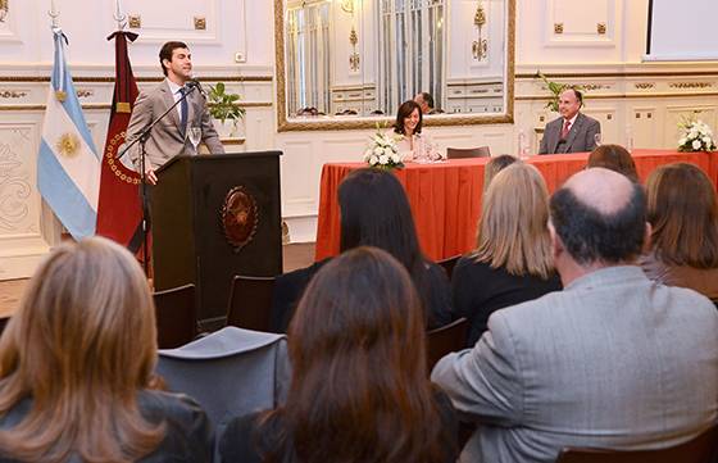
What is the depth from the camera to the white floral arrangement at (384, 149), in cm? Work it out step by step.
Opposite edges: (380, 128), (380, 168)
Physical size across the view ≈ 26.8 cm
Size in pixels = 168 - 128 = 40 px
Focal length ≈ 850 px
Distance from the camera = focal length · physical size / size in pixels = 850 · 26.8 / 40 = 569.5 cm
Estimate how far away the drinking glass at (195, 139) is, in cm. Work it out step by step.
Opposite edges: (193, 127), (196, 154)
Physical size across the view ≈ 16.9 cm
Size in pixels = √((196 - 193)² + (154 - 127)²) = 27 px
Distance from the camera = focal length · physical size / size in pixels = 850 · 16.9 / 27 = 532.0 cm
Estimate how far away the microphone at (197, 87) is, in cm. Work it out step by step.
Opposite edges: (185, 89), (206, 92)
Physical size across the view ≈ 11.4 cm
Size in pixels = √((206 - 185)² + (92 - 89)²) = 21 px
Distance from the camera = focal length · physical size / size in pixels = 850 · 11.4 / 21 = 461.4 cm
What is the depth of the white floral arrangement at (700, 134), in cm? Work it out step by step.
Opposite edges: (677, 146), (717, 146)
Physical size across the view ≈ 33.6 cm
Size in pixels = 717 - 677 = 40 px
Distance from the camera = focal length · physical size / size in pixels = 850 · 33.6 / 40 = 714.0 cm
